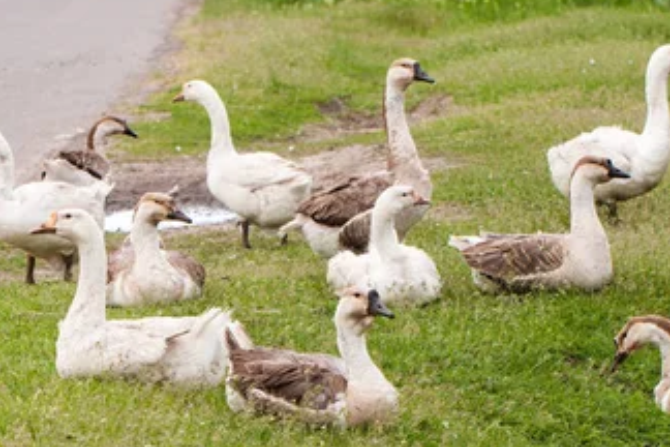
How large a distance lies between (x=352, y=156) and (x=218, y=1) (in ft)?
81.6

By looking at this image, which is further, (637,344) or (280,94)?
(280,94)

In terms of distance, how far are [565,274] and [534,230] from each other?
3165mm

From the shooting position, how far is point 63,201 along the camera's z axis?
56.2ft

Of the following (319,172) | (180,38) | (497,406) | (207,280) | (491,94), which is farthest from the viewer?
(180,38)

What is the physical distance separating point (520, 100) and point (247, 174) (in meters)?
9.49

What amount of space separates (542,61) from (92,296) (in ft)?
62.1

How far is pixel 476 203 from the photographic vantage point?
20.7 metres

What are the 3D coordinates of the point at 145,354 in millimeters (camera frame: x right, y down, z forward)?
(-872, 605, 12696)

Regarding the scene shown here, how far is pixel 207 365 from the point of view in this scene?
12843mm

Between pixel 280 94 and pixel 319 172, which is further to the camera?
pixel 280 94

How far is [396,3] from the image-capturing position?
142 ft

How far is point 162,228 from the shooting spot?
20903 millimetres

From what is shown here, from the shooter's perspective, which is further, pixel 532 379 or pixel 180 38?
pixel 180 38

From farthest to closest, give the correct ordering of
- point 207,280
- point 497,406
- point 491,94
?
point 491,94, point 207,280, point 497,406

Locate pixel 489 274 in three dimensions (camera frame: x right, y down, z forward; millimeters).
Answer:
(885, 291, 15811)

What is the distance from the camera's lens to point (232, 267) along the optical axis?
704 inches

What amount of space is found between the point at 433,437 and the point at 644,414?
5.46ft

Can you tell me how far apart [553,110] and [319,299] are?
430 inches

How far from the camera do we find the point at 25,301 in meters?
16.4

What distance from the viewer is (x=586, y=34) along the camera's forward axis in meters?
35.2

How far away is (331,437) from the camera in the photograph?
1189cm

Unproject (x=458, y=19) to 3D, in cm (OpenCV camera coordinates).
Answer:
(184, -304, 4105)
